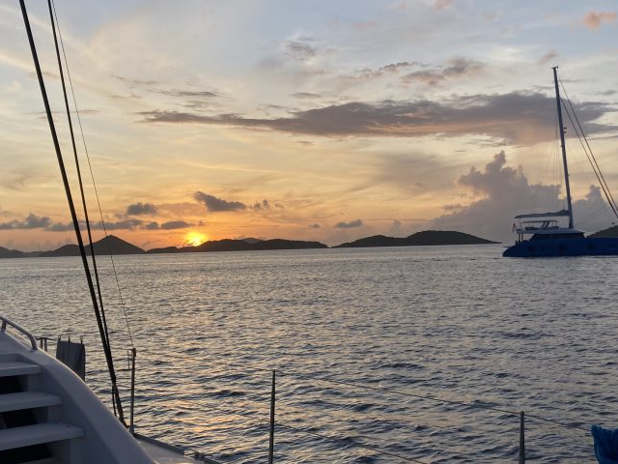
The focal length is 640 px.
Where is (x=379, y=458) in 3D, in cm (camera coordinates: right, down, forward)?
(157, 498, 1424)

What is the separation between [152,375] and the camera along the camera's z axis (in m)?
26.1

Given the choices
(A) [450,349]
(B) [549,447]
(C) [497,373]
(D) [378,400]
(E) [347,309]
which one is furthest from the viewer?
(E) [347,309]

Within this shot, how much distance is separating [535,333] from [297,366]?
1604 centimetres

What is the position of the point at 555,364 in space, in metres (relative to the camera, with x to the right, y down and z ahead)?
(10.31, 5.55, 26.78)

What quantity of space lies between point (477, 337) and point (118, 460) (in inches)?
1296

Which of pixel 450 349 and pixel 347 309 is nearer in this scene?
pixel 450 349

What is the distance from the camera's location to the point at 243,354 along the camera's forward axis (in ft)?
104

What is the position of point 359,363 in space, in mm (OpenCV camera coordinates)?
(2227, 5769, 28206)

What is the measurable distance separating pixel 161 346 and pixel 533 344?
64.1 ft

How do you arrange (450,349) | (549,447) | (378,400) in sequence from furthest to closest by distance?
1. (450,349)
2. (378,400)
3. (549,447)

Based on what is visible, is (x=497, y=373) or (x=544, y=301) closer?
(x=497, y=373)

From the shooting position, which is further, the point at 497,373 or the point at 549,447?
the point at 497,373

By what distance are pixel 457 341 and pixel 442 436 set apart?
18.7 metres

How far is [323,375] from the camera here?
2582 centimetres

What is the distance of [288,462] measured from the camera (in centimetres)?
1411

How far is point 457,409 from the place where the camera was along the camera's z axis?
19.1 m

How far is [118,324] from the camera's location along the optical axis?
51.9 meters

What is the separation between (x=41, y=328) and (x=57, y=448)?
143ft

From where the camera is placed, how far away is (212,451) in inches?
588

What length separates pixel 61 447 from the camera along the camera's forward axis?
472cm

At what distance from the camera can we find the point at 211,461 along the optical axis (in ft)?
22.2

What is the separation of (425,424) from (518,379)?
26.7 feet
